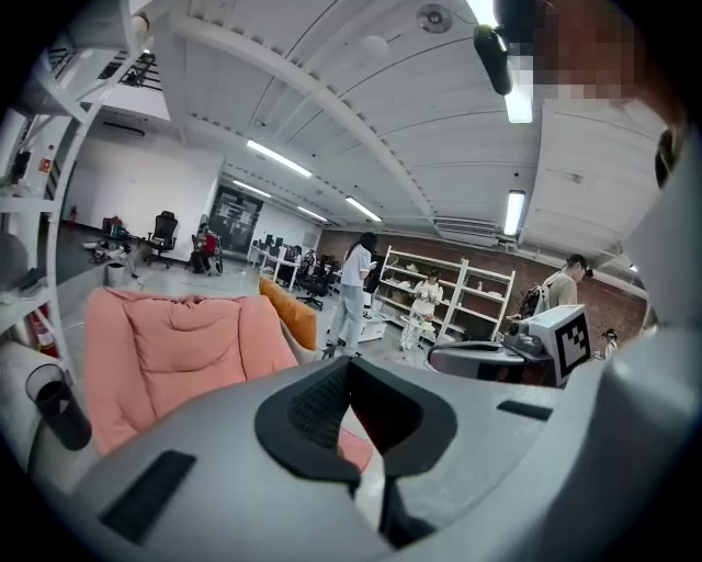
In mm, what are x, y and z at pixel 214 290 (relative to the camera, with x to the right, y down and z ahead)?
(-2479, 229, 2542)

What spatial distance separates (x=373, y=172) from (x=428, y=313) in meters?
2.666

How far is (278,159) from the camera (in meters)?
2.267

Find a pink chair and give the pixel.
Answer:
(165, 351)

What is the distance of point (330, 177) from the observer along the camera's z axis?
3.380m

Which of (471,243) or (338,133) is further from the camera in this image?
(471,243)

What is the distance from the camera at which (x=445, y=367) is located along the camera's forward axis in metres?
0.157

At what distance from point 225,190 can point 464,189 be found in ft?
20.837

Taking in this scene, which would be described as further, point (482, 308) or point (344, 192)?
point (344, 192)

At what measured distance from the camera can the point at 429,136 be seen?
1529 millimetres

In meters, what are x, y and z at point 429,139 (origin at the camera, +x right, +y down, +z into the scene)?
(0.989, -1.713, 1.581)

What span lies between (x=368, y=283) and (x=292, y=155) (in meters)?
3.465

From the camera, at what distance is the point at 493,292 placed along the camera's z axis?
2.807 m

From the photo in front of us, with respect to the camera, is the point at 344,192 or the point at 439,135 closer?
the point at 439,135

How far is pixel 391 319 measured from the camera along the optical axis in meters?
3.775

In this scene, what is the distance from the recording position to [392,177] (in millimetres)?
2711

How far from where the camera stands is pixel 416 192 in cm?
275.3

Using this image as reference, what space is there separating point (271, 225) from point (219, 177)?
2.182m
